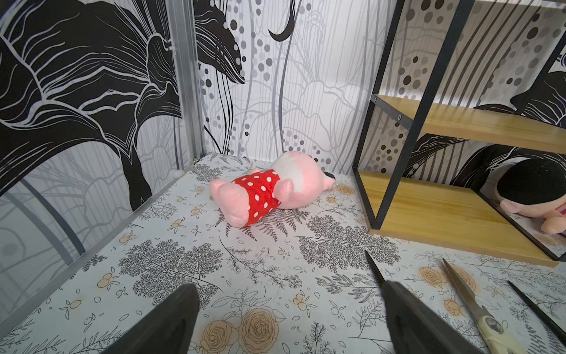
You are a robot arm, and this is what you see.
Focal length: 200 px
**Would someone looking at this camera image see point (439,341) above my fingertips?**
No.

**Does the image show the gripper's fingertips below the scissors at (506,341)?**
No.

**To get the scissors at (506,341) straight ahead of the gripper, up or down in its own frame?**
Down.

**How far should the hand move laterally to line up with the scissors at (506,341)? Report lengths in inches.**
Right 9.5 in.

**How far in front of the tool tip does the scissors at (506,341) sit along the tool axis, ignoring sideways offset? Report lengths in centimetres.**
Approx. 5.6 cm.

